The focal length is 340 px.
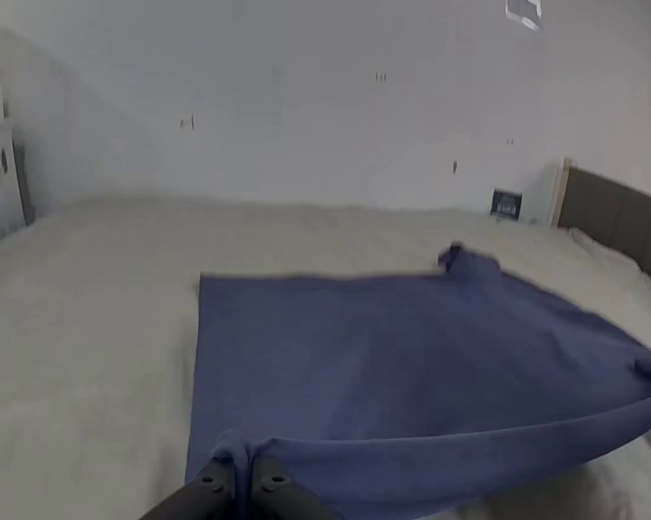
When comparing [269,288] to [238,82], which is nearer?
[269,288]

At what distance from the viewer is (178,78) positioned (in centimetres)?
93.9

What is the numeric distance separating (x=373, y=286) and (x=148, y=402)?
35.3 cm

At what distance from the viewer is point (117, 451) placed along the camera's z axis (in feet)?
0.658

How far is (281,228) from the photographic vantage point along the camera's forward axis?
2.574ft

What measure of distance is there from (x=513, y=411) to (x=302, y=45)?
1118mm

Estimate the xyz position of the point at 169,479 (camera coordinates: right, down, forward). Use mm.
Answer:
(-105, 158, 192)

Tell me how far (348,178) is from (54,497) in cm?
117.2

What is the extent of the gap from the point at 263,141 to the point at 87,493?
1.077 meters

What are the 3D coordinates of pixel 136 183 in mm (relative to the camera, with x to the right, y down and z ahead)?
(-618, -277, 1019)

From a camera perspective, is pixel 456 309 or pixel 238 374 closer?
pixel 238 374

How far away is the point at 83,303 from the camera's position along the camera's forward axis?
0.379m

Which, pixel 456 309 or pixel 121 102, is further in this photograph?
pixel 121 102

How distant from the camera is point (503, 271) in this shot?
654mm

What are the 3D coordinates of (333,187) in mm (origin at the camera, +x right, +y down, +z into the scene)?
(31, -251, 1193)

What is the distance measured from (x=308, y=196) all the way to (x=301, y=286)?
0.741m

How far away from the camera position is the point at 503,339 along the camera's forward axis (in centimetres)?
42.3

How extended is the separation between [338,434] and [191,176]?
101.4 cm

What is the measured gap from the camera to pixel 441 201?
4.308ft

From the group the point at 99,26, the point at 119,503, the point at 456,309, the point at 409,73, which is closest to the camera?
the point at 119,503

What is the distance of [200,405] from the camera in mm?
263

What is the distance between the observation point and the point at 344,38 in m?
1.017

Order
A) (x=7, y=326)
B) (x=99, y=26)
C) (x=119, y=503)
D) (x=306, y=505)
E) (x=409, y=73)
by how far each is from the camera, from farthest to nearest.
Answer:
(x=409, y=73)
(x=99, y=26)
(x=7, y=326)
(x=119, y=503)
(x=306, y=505)
